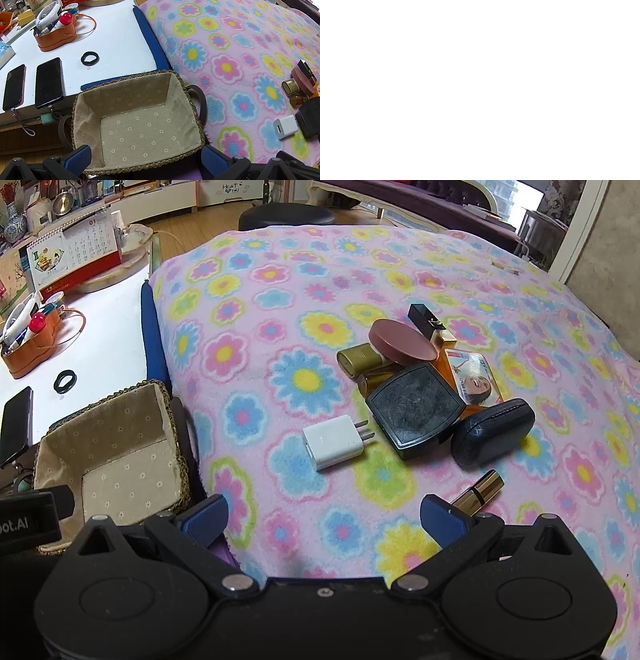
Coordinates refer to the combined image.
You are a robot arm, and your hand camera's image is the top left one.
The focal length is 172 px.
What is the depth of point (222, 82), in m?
0.297
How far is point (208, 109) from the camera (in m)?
0.307
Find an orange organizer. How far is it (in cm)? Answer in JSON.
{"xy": [56, 35], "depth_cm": 44.4}
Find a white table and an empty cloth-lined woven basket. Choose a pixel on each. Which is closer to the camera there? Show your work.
White table: at (109, 33), depth ~ 50.3 cm
Empty cloth-lined woven basket: at (192, 108), depth ~ 31.8 cm
Compare the depths: 31.8 < 50.3
Answer: empty cloth-lined woven basket
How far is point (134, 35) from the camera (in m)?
0.491
